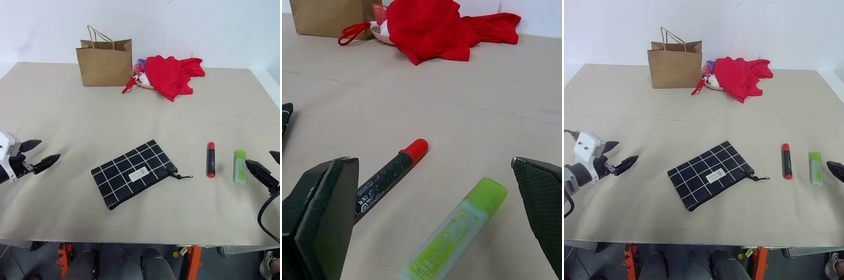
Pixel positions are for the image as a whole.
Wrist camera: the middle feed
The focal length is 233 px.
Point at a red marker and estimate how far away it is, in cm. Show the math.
Location: (390, 174)
Edges: (378, 170), (394, 186)
Size in the image = sqrt((394 - 378)^2 + (186 - 170)^2) = 23 px
Actual size: about 1.9 cm
Depth = focal length * actual size / size in the image = 233 * 1.9 / 23 = 19.2 cm
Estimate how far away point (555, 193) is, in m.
0.072
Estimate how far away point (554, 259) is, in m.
0.072
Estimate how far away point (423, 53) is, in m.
0.464
